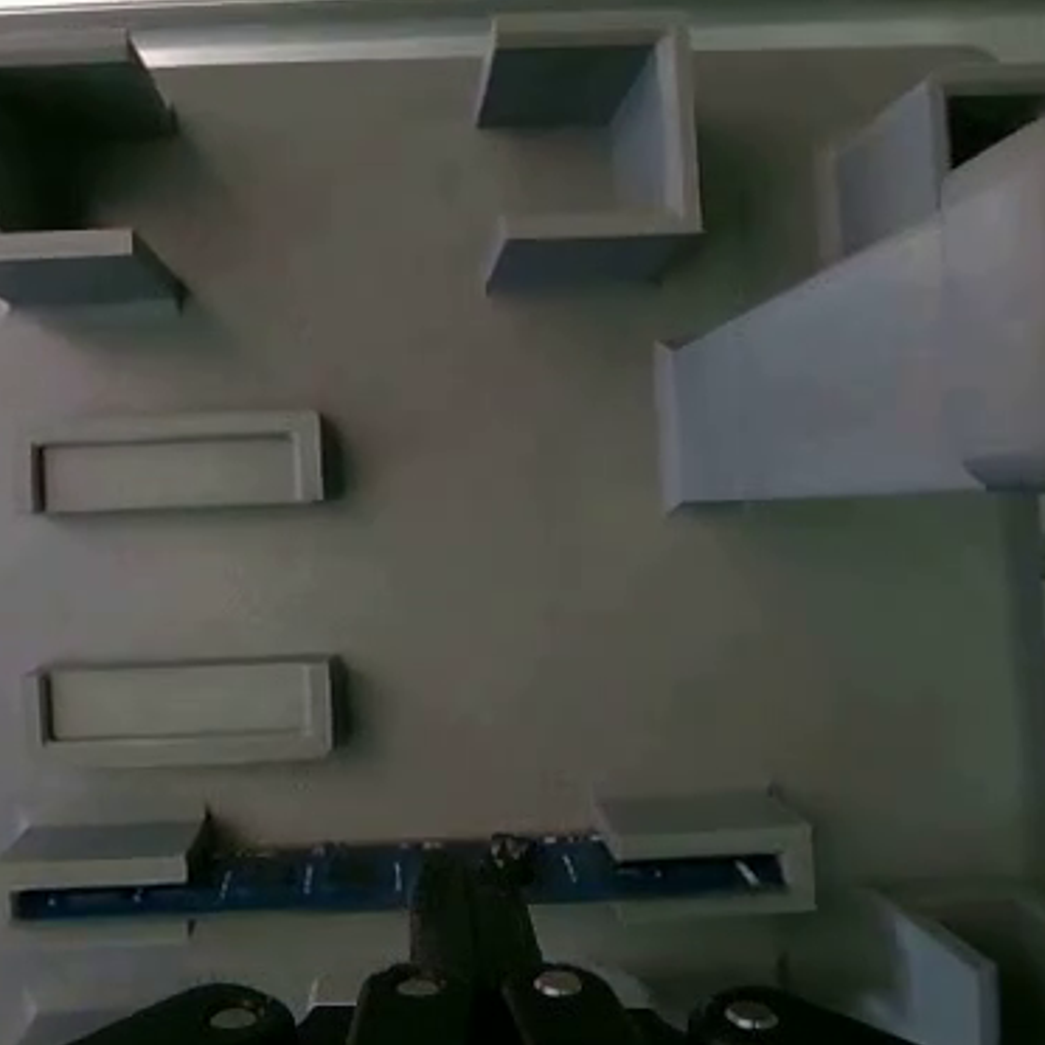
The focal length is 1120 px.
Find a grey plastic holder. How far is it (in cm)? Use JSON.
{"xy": [37, 130], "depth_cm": 21.1}
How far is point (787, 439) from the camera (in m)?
0.152
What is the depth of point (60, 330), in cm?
21.9
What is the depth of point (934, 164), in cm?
18.4
